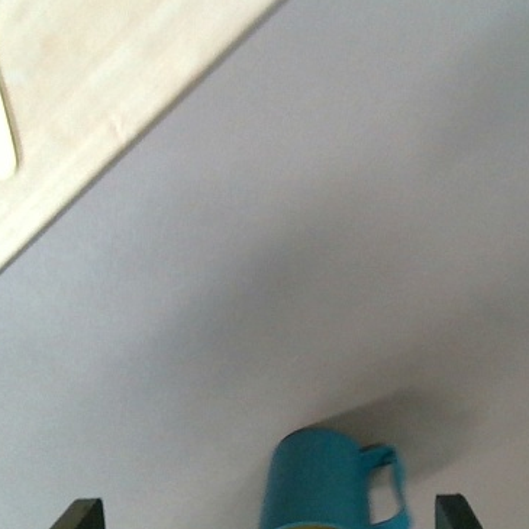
[request] Give the two-axis move, ignoring depth, that centers the gripper on the wooden cutting board at (60, 93). In inches, please. Answer in JSON. Use signs: + is right and up.
[reply] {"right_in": -5.2, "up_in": 6.3}
[request] how do i move the hand so it points straight at the cup at (321, 521), left/right and up/down
In inches, please. Answer in JSON. Positive means right and up.
[reply] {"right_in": 0.8, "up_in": -3.6}
[request] I need the approach-axis distance from the fingertips to the cup at (321, 521). In inches, please. Answer in JSON.
[reply] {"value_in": 6.3}
